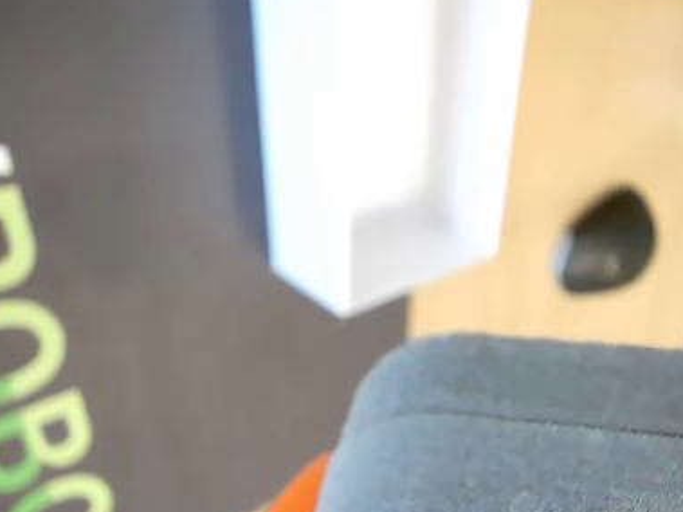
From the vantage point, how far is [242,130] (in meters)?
0.21

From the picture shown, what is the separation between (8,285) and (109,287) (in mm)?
36

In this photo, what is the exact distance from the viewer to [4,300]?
0.19 metres

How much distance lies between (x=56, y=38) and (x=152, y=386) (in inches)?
6.22

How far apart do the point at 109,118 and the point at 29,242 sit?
5.9cm

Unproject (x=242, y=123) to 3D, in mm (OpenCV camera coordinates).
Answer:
(-45, -60, 212)

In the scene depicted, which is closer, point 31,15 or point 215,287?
point 31,15

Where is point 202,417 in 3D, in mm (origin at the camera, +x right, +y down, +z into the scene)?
(-79, 93, 251)

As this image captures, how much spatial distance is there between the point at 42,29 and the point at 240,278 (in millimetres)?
126

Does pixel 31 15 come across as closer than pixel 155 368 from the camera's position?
Yes

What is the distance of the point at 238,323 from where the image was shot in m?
0.24

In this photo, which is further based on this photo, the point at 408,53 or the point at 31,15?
the point at 408,53

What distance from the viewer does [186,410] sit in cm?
24.5

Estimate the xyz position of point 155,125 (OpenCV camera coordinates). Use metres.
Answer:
(-0.078, -0.054, 0.195)

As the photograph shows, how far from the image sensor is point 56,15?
16.9cm

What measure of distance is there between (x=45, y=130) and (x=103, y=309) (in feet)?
0.26

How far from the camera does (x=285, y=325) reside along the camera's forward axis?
0.26 metres

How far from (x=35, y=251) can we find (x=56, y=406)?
7.7 centimetres

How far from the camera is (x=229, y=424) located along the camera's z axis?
0.26 meters

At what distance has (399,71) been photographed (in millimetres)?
243

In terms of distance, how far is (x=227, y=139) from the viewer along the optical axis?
0.21 metres
